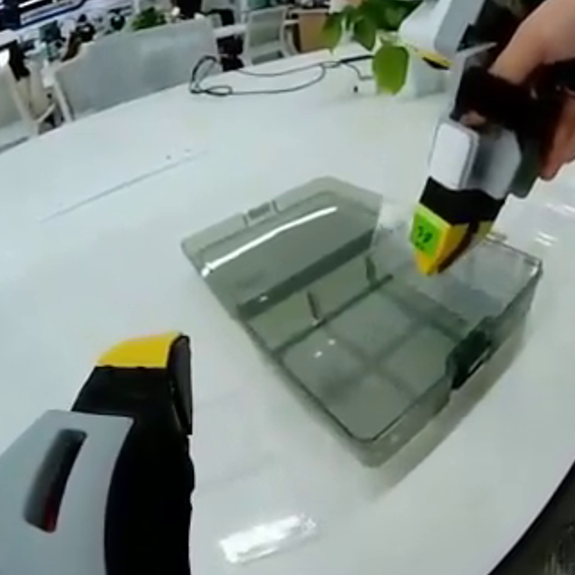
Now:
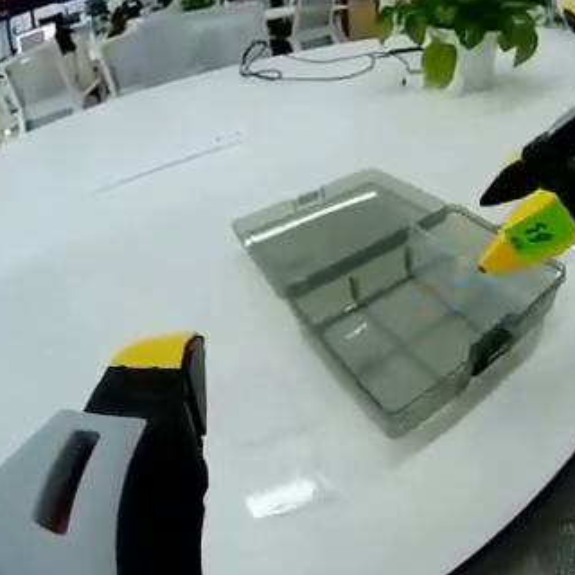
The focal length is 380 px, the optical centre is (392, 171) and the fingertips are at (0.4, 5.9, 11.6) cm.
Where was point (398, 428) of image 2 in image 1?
[375, 456]
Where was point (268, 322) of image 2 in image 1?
[224, 347]
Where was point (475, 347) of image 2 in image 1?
[453, 358]
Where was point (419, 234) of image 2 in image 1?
[380, 241]
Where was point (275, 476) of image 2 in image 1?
[247, 516]
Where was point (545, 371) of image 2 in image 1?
[530, 378]
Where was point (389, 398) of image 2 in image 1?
[361, 423]
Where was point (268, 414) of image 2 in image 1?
[232, 448]
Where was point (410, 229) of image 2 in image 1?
[371, 236]
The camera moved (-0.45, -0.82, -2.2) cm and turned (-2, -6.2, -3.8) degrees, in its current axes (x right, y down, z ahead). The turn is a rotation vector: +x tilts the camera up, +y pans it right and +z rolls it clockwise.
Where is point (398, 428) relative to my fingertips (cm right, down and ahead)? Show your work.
Match in image 1: (375, 456)
Lens distortion: too large to triangulate
Depth by eye ≈ 17.2 cm
Right of the camera ≈ 0.3 cm
Down from the camera ≈ 14.0 cm
From the fingertips = (right, down, depth) - fingertips = (0.3, 14.0, 17.2) - (0.4, 5.9, 11.6) = (-0.1, 8.1, 5.6) cm
Would closing now pinch that exact spot? no
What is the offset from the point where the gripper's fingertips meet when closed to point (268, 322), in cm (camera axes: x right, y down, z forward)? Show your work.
Match in image 1: (224, 347)
Lens distortion: too large to triangulate
Depth by eye ≈ 26.1 cm
Right of the camera ≈ -9.4 cm
Down from the camera ≈ 11.5 cm
From the fingertips = (right, down, depth) - fingertips = (-9.4, 11.5, 26.1) - (0.4, 5.9, 11.6) = (-9.8, 5.6, 14.5) cm
Would closing now pinch that exact spot? no
